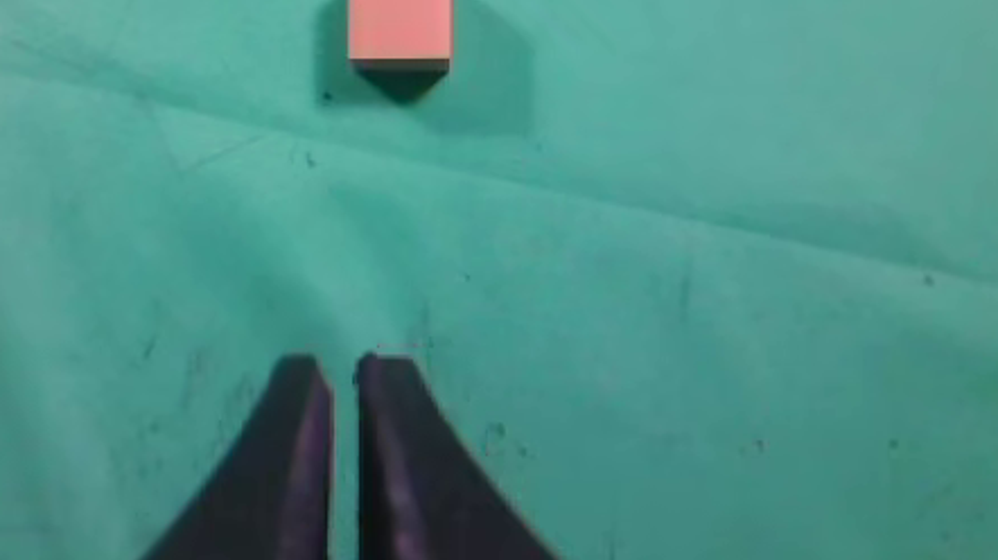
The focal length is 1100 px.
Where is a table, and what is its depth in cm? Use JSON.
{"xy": [746, 373], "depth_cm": 35.0}
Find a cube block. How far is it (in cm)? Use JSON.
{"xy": [398, 14], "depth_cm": 34.0}
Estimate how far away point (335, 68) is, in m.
0.374
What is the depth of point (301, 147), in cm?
37.2
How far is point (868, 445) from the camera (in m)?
0.344
